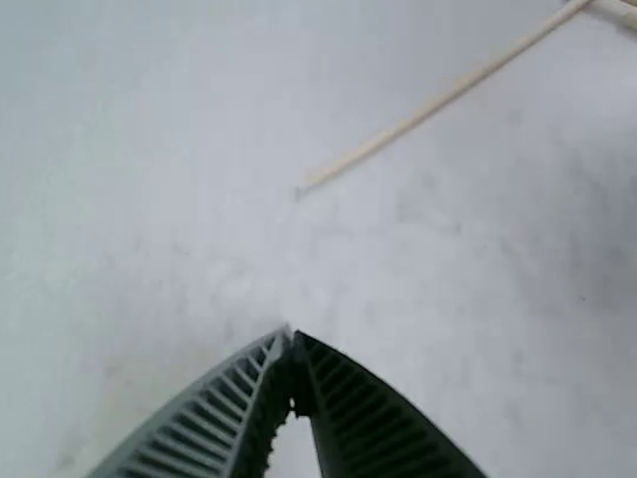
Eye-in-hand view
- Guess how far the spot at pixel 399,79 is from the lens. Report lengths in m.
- About 0.260 metres
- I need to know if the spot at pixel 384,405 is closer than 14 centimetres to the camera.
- Yes
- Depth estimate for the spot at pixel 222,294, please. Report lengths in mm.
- About 231 millimetres
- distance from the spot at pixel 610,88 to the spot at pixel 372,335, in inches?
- About 5.8 inches
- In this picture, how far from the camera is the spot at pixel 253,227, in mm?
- About 243 millimetres
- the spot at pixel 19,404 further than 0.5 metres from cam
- No
